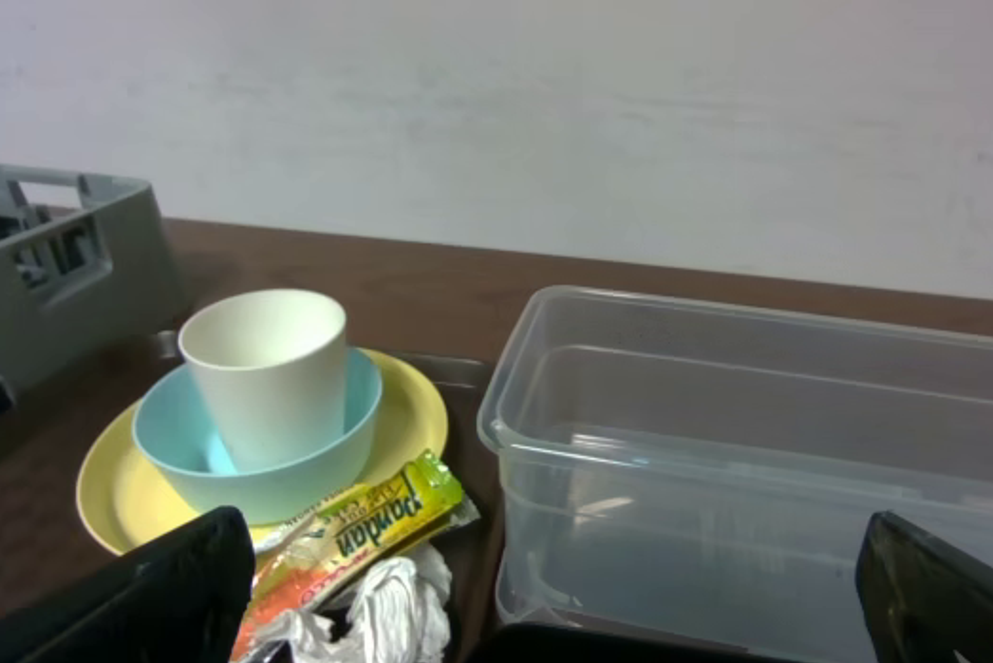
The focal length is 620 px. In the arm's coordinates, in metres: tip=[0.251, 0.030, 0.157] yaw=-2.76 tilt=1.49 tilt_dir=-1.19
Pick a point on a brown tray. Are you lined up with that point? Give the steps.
Brown tray: pixel (23, 549)
Going straight down, the gripper lands: below the picture
Gap right in the picture ≈ -0.245 m
Gap up in the picture ≈ 0.136 m
Picture right, in the arm's axes = (cos(yaw), sin(yaw)) = (cos(-2.76), sin(-2.76)) = (-0.928, -0.372)
Picture up, in the arm's axes = (-sin(yaw), cos(yaw)) = (0.372, -0.928)
Move = gap right × picture right + gap up × picture up = -0.245 × (-0.928, -0.372) + 0.136 × (0.372, -0.928) = (0.278, -0.035) m
Goal = tip + move = (0.251, 0.030) + (0.278, -0.035) = (0.529, -0.005) m
Length of the move = √(0.278² + (-0.035)²) = 0.280 m
Lined up (within 0.02 m)? 0.280 ≥ 0.02, so no
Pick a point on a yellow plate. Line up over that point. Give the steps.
Yellow plate: pixel (128, 502)
Going straight down, the gripper lands: below the picture
Gap right in the picture ≈ -0.208 m
Gap up in the picture ≈ 0.160 m
Picture right, in the arm's axes = (cos(yaw), sin(yaw)) = (cos(-2.76), sin(-2.76)) = (-0.928, -0.372)
Picture up, in the arm's axes = (-sin(yaw), cos(yaw)) = (0.372, -0.928)
Move = gap right × picture right + gap up × picture up = -0.208 × (-0.928, -0.372) + 0.160 × (0.372, -0.928) = (0.253, -0.071) m
Goal = tip + move = (0.251, 0.030) + (0.253, -0.071) = (0.504, -0.041) m
Length of the move = √(0.253² + (-0.071)²) = 0.263 m
Lined up already (within 0.02 m)? 0.263 ≥ 0.02, so no
